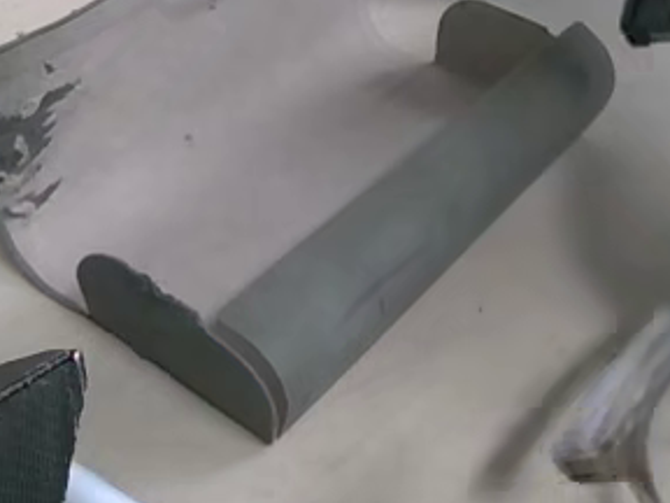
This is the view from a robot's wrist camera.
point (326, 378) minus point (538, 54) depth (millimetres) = -61
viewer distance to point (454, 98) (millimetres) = 291
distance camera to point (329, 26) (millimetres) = 301
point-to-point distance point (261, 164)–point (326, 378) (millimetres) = 83
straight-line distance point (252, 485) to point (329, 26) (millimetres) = 166
